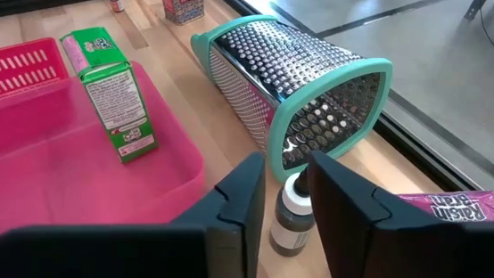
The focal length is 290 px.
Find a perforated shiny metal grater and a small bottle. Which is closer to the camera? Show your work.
Perforated shiny metal grater: at (305, 90), depth ≈ 23.9 cm
Small bottle: at (293, 222), depth ≈ 21.2 cm
Depths: 21.2 < 23.9
Answer: small bottle
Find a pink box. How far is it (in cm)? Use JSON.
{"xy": [57, 181], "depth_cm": 29.7}
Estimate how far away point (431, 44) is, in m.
2.212
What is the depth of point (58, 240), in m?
0.035
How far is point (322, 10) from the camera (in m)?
2.437
